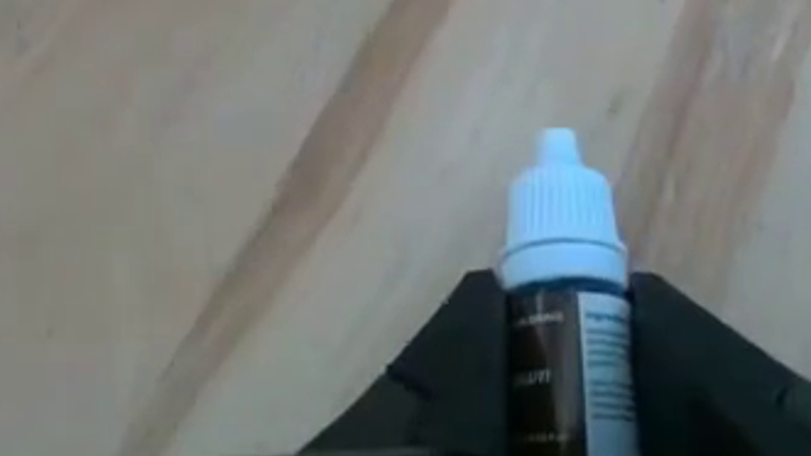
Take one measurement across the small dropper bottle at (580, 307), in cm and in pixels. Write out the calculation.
Actual size ≈ 1.4 cm
Edges: (508, 312), (627, 305)
Apparent size = √((627 − 508)² + (312 − 305)²) = 119 px
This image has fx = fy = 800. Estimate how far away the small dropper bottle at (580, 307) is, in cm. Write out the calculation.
Distance = focal length × actual size / apparent size = 800 × 1.4 / 119 = 9.4 cm
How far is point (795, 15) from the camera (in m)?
0.125
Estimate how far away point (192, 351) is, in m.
0.100
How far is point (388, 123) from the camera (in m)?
0.114
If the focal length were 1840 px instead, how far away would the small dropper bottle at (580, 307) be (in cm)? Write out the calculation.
Distance = focal length × actual size / apparent size = 1840 × 1.4 / 119 = 21.6 cm
